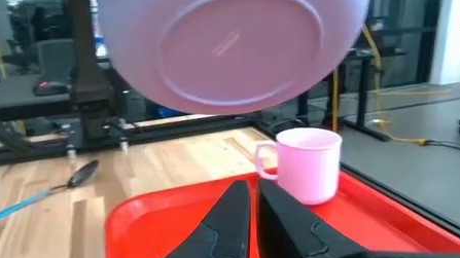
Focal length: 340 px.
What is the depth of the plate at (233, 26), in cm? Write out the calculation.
True size ≈ 22.7 cm
Edge pixels: (100, 32), (359, 32)
Apparent size = 359 - 100 = 259 px
Depth = focal length × true size / apparent size = 340 × 22.7 / 259 = 29.8 cm
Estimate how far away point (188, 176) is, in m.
0.598
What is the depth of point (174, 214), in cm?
46.9
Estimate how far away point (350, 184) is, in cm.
49.4
